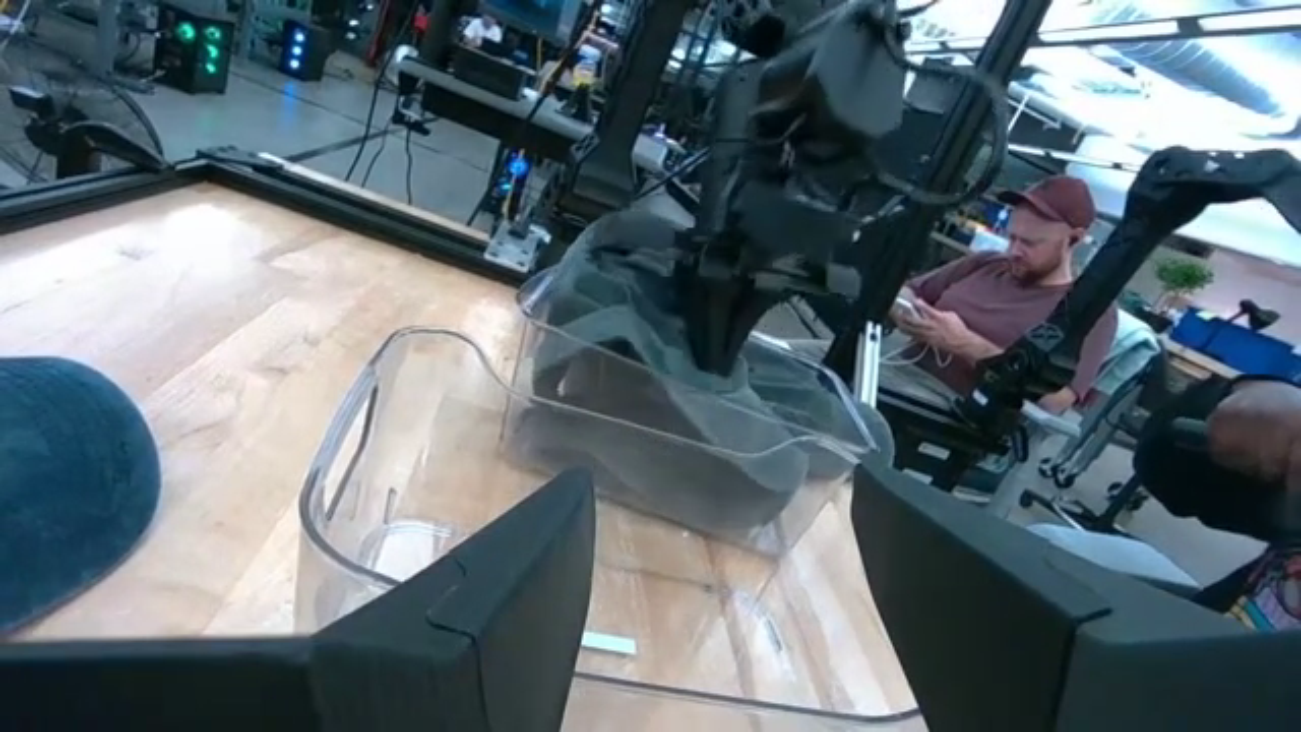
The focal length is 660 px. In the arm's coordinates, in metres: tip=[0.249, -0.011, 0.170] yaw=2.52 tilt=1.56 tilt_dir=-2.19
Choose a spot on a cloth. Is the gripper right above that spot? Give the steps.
Cloth: at (78, 454)
Spot straight below the gripper: below the image
Offset right in the image: about -0.202 m
Offset up in the image: about 0.136 m
Image right, in the arm's axes = (cos(yaw), sin(yaw)) = (cos(2.52), sin(2.52)) = (-0.813, 0.582)
Image up, in the arm's axes = (-sin(yaw), cos(yaw)) = (-0.582, -0.813)
Move = offset right * image right + offset up * image up = -0.202 * (-0.813, 0.582) + 0.136 * (-0.582, -0.813) = (0.085, -0.228) m
Target = tip + move = (0.249, -0.011) + (0.085, -0.228) = (0.334, -0.239) m
Length of the move = sqrt(0.085^2 + (-0.228)^2) = 0.243 m
Lined up (within 0.02 m)? 0.243 >= 0.02, so no
